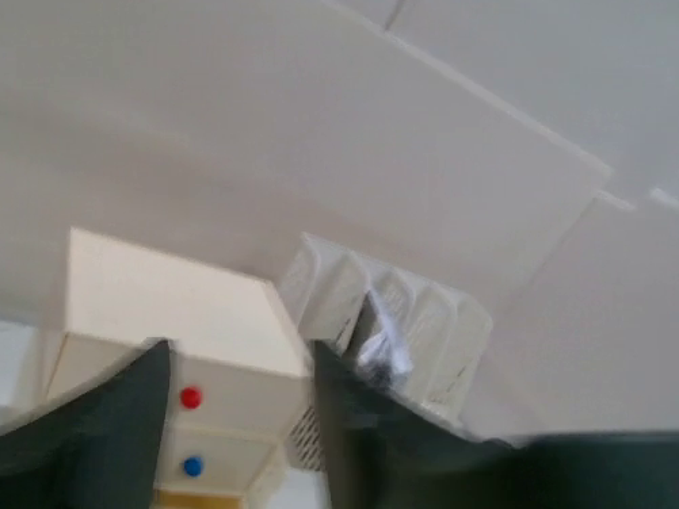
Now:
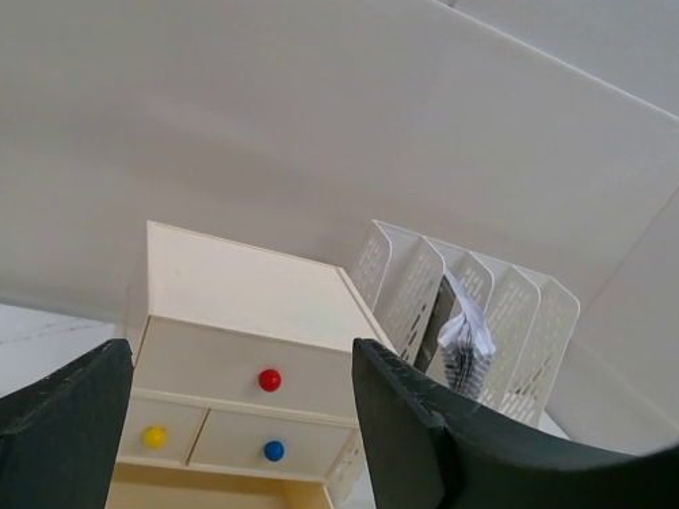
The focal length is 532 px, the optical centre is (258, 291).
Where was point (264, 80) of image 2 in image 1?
[200, 87]
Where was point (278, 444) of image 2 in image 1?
[198, 460]
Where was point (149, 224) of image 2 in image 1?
[72, 231]
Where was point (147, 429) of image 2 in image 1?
hidden
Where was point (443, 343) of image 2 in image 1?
[364, 360]
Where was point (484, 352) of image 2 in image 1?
[402, 369]
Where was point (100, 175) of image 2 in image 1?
[23, 172]
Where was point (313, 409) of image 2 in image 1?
[234, 426]
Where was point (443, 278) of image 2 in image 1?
[367, 293]
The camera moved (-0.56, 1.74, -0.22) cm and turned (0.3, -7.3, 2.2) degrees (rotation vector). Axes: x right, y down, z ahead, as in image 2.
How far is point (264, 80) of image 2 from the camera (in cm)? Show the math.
In image 1: (200, 87)
Lens distortion: small
With the camera's turn undone = (200, 87) rotated by (-0.3, 7.3, -2.2) degrees = (260, 93)
Parallax in y = 93 − 80 = 13 px
Pixels from centre = 93 − 291 = -198 px
Depth = (focal length × move down − pixels from centre × move ahead) ÷ parallax = (532 × 1.74 − (-198) × (-0.22)) ÷ 13 = (925.68 − 43.56) ÷ 13 = 882.12 ÷ 13 = 67.9 cm
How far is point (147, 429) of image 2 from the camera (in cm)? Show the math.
In image 1: hidden, so can't triangulate
Depth by eye ≈ 45.4 cm
